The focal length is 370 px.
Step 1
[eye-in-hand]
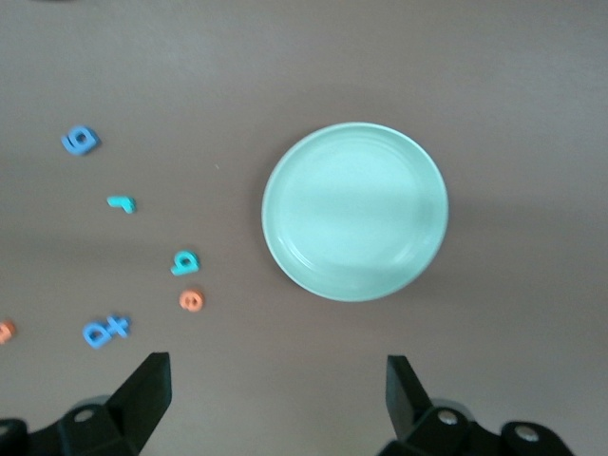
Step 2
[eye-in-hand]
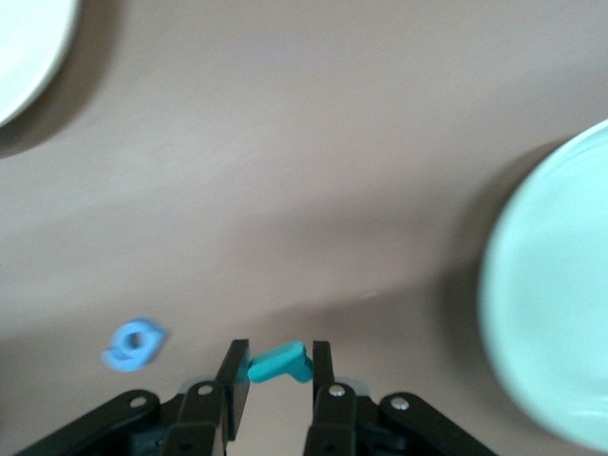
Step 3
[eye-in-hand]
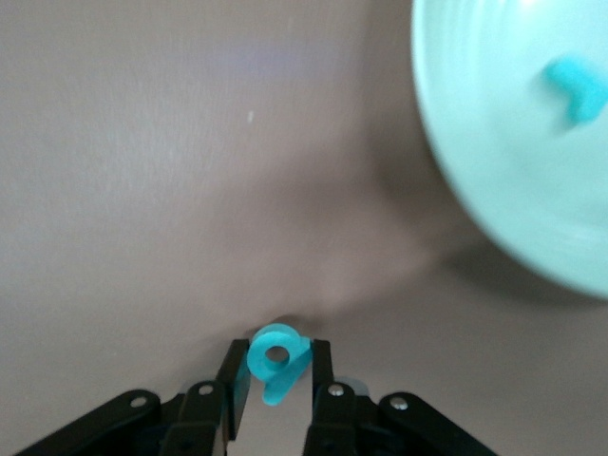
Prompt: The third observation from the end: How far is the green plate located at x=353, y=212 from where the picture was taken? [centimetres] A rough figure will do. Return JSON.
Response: {"result_cm": 41}

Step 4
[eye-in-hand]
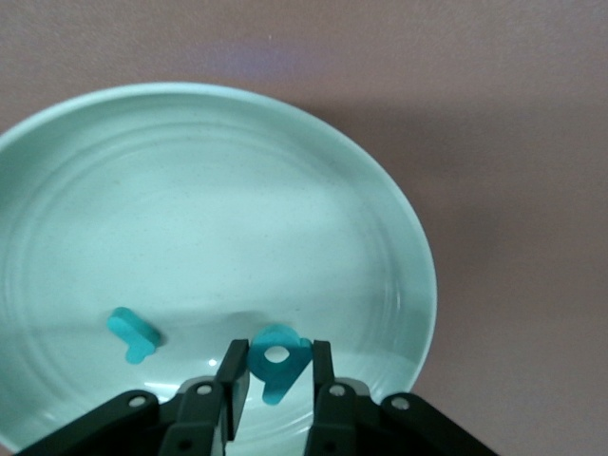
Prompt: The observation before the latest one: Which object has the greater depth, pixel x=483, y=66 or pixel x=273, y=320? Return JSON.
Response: {"result": "pixel x=273, y=320"}

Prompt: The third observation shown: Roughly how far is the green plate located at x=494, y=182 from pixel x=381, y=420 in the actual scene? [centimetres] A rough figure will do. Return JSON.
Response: {"result_cm": 10}

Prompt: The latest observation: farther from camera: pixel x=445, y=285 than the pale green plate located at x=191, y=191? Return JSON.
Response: {"result": true}

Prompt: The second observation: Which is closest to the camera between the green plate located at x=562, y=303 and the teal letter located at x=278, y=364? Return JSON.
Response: {"result": "teal letter"}

